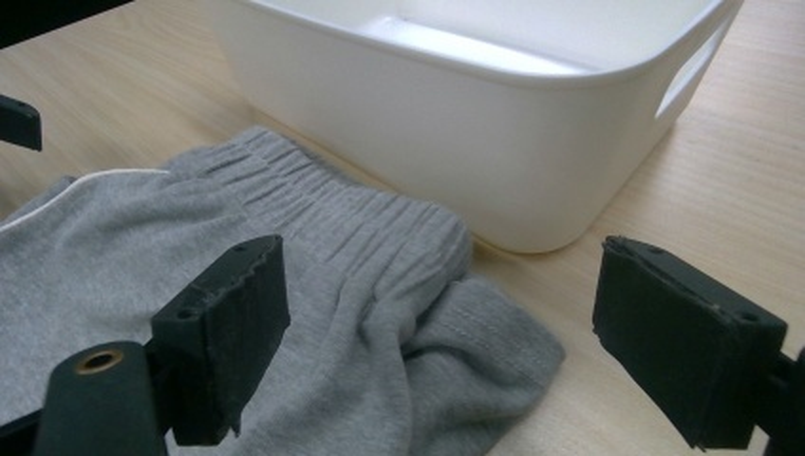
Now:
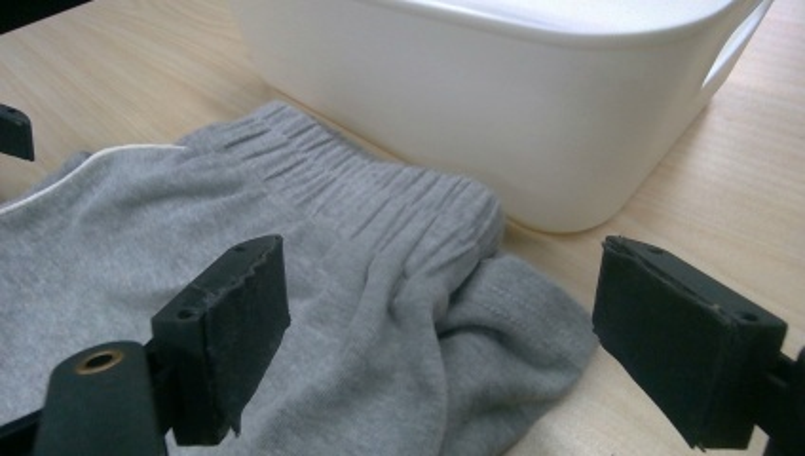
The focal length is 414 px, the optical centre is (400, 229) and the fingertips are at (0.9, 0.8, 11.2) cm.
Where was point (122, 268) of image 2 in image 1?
[104, 291]
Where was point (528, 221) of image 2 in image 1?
[498, 242]
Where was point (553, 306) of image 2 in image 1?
[515, 327]
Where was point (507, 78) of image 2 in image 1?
[472, 112]
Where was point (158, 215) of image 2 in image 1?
[140, 239]
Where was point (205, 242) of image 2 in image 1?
[186, 265]
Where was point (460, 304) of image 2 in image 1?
[428, 326]
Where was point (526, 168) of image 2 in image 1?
[493, 193]
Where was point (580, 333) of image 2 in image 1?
[541, 352]
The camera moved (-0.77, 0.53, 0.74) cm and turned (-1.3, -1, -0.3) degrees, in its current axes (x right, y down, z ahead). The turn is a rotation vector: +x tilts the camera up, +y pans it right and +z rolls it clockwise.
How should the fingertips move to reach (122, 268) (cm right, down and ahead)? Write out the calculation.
In image 1: (104, 291)
Lens distortion: small
With the camera's turn undone = (104, 291) rotated by (1.3, 1, 0.3) degrees = (115, 279)
Disparity in y = 279 - 268 = 11 px
Pixels from centre = 279 - 229 = 50 px
Depth = (focal length * move down - pixels from centre * move ahead) / disparity = (414 * 0.53 - 50 * 0.74) / 11 = (219.42 - 37) / 11 = 182.42 / 11 = 16.6 cm
Right of the camera = (x - centre x) * depth / focal length = (122 - 400) * 16.6 / 414 = -11.1 cm
Down from the camera = (y - centre y) * depth / focal length = (268 - 229) * 16.6 / 414 = 1.6 cm
From the fingertips = (right, down, depth) - fingertips = (-11.1, 1.6, 16.6) - (0.9, 0.8, 11.2) = (-12.0, 0.8, 5.4) cm
Between the fingers? no
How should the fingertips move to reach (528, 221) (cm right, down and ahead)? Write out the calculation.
In image 1: (498, 242)
Lens distortion: small
With the camera's turn undone = (498, 242) rotated by (1.3, 1, 0.3) degrees = (506, 233)
Disparity in x = 506 - 528 = -22 px
Pixels from centre = 506 - 400 = 106 px
Depth = (focal length * move right - pixels from centre * move ahead) / disparity = (414 * (-0.77) - 106 * 0.74) / (-22) = (-318.78 - 78.44) / (-22) = -397.22 / (-22) = 18.1 cm
Right of the camera = (x - centre x) * depth / focal length = (528 - 400) * 18.1 / 414 = 5.6 cm
Down from the camera = (y - centre y) * depth / focal length = (221 - 229) * 18.1 / 414 = -0.3 cm
From the fingertips = (right, down, depth) - fingertips = (5.6, -0.3, 18.1) - (0.9, 0.8, 11.2) = (4.7, -1.1, 6.9) cm
Between the fingers? no
